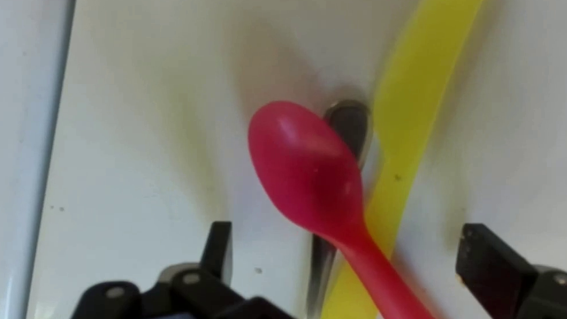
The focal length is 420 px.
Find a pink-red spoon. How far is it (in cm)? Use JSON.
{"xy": [307, 162], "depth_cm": 14.7}
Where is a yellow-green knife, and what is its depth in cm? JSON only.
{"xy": [410, 98], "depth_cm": 15.3}
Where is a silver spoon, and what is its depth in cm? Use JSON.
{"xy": [350, 124], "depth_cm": 15.4}
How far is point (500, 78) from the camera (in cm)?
15.3
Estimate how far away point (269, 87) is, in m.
0.151
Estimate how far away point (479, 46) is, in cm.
15.1
